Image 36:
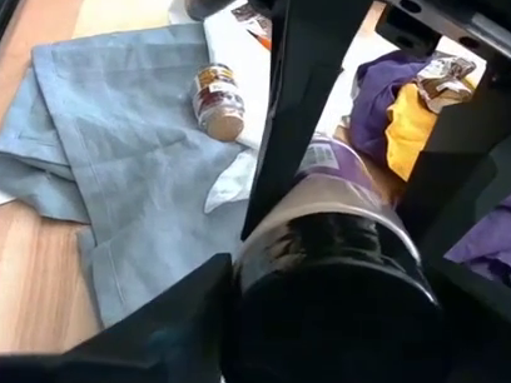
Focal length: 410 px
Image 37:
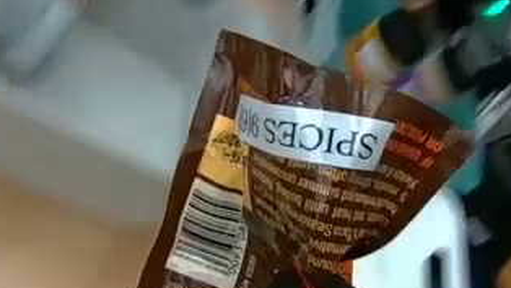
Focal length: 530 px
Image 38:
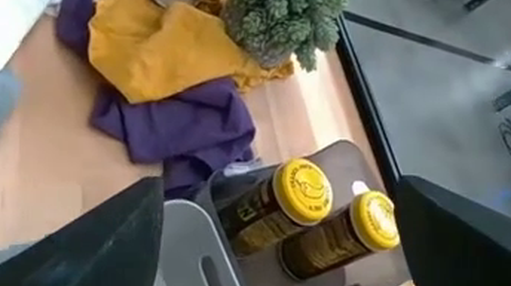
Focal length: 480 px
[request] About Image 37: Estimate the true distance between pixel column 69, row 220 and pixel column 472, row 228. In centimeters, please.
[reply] 53.5 cm
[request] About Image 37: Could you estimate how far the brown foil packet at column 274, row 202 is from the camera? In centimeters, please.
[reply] 10.4 cm
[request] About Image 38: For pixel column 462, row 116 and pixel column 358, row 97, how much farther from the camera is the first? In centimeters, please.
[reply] 269.6 cm
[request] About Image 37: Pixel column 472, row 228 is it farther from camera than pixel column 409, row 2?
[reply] Yes
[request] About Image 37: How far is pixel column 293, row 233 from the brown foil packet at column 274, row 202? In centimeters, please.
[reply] 0.7 cm
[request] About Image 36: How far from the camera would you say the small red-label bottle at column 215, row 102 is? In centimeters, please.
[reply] 33.0 cm
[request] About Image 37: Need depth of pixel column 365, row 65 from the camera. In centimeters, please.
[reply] 42.8 cm
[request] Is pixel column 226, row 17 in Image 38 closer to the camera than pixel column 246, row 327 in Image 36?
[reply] No
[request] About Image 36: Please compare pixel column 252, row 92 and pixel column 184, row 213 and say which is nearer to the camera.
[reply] Pixel column 184, row 213
